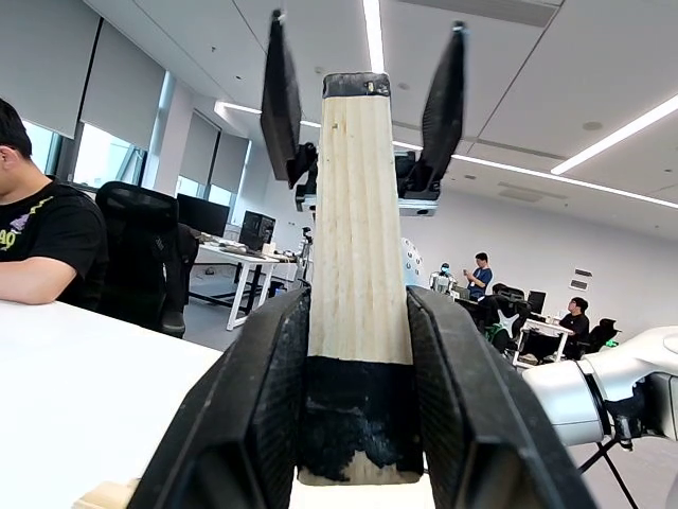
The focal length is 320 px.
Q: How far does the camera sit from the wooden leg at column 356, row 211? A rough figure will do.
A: 11 centimetres
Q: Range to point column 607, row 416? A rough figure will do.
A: 29 centimetres
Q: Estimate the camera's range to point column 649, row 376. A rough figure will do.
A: 28 centimetres
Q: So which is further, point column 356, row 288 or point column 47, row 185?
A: Point column 47, row 185
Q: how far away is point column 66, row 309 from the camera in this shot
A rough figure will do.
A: 80 centimetres
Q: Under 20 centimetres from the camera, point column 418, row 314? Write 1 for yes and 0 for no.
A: 1
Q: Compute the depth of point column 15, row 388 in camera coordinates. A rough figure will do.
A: 46 centimetres
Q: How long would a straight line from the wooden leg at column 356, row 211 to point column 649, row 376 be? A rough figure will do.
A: 33 centimetres
